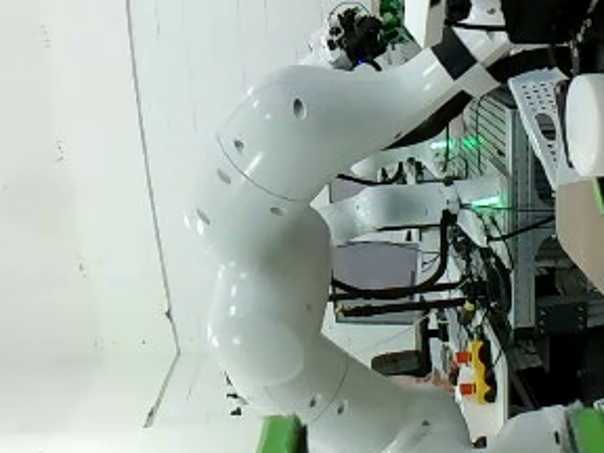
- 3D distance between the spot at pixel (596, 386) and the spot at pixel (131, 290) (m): 3.12
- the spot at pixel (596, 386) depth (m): 2.27
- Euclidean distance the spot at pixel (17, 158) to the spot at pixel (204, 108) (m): 1.18
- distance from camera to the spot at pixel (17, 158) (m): 4.38
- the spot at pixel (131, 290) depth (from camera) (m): 4.66
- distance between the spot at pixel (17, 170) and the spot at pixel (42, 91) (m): 0.51
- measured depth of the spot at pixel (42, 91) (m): 4.28
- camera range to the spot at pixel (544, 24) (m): 0.41
